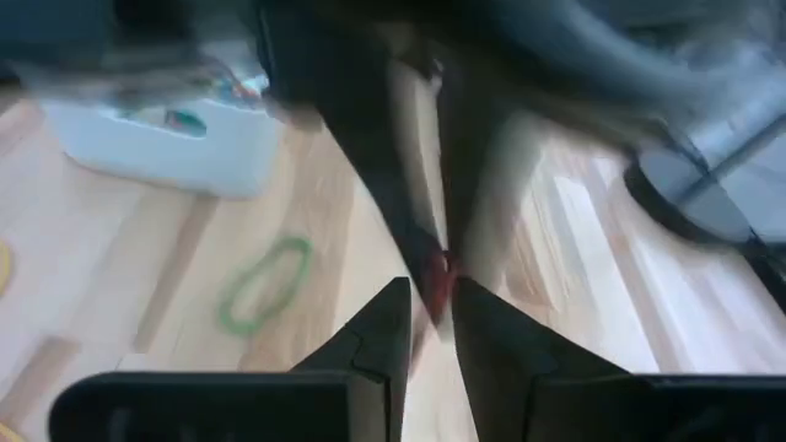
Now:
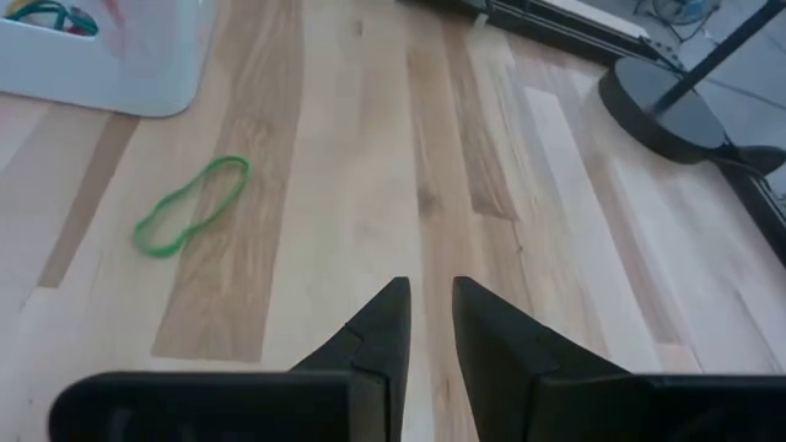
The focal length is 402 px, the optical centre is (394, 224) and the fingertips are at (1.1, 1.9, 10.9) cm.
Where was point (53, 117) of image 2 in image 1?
[149, 197]
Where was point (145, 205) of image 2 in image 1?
[222, 281]
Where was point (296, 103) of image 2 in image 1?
[351, 187]
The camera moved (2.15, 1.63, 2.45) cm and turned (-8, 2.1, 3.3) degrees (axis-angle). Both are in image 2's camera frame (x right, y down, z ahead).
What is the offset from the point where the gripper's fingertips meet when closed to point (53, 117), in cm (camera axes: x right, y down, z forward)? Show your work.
Match in image 1: (149, 197)
Lens distortion: small
Without the rotation = (149, 197) rotated by (8, -2.1, -3.3) degrees = (121, 154)
Shift in x = 121 - 53 = 68 px
Pixels from centre = 121 - 394 = -273 px
Depth = (focal length * move right - pixels from centre * move ahead) / shift = (402 * 2.15 - (-273) * 2.45) / 68 = (864.3 - (-668.85)) / 68 = 1533.15 / 68 = 22.5 cm
Right of the camera ≈ -19.4 cm
Down from the camera ≈ -6.1 cm
From the fingertips = (right, down, depth) - fingertips = (-19.4, -6.1, 22.5) - (1.1, 1.9, 10.9) = (-20.5, -8.0, 11.6) cm
Is that point where the fingertips would close? no
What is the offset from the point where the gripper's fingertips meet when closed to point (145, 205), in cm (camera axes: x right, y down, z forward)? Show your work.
Match in image 1: (222, 281)
Lens distortion: small
Without the rotation = (222, 281) rotated by (8, -2.1, -3.3) degrees = (208, 235)
Shift in x = 208 - 145 = 63 px
Pixels from centre = 208 - 394 = -186 px
Depth = (focal length * move right - pixels from centre * move ahead) / shift = (402 * 2.15 - (-186) * 2.45) / 63 = (864.3 - (-455.7)) / 63 = 1320 / 63 = 21.0 cm
Right of the camera ≈ -13.2 cm
Down from the camera ≈ -1.0 cm
From the fingertips = (right, down, depth) - fingertips = (-13.2, -1.0, 21.0) - (1.1, 1.9, 10.9) = (-14.3, -2.9, 10.1) cm
Is that point where the fingertips would close? no
